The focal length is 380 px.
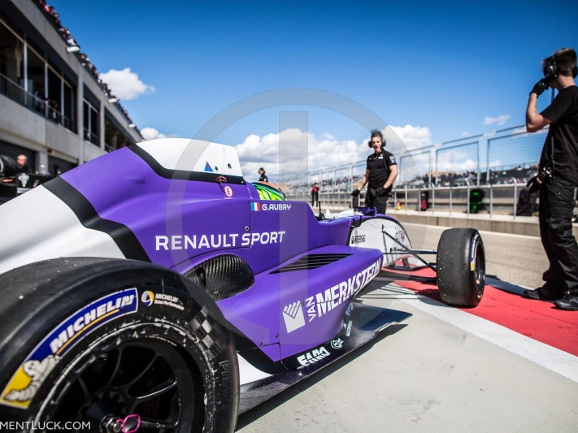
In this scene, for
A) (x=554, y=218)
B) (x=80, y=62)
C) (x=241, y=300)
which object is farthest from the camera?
(x=80, y=62)

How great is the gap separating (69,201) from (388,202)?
15.5 meters

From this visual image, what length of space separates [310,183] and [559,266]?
66.4 feet

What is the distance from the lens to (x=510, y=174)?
32.3 ft

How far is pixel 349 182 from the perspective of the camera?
18261mm

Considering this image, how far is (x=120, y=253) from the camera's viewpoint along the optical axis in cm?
158

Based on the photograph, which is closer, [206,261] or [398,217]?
[206,261]

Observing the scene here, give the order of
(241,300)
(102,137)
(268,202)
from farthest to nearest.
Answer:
(102,137), (268,202), (241,300)

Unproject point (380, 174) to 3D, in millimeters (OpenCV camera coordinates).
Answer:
(1404, -645, 5709)

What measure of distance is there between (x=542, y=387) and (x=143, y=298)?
2.03 m

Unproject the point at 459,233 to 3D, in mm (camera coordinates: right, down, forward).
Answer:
(1483, 149, 3233)

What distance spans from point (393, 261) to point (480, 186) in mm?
8419

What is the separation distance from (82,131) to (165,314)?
25.7 m

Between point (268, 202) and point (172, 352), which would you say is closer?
point (172, 352)

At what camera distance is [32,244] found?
1.44m

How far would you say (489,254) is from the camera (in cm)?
626

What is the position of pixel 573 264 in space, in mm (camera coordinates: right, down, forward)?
(2434, 411, 3166)

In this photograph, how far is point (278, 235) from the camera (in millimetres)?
2390

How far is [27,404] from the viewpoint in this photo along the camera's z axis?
82 centimetres

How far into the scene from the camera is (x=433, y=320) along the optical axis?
299 centimetres

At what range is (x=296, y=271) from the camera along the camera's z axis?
7.50 ft

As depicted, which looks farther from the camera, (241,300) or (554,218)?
(554,218)

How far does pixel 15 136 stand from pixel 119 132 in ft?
93.4
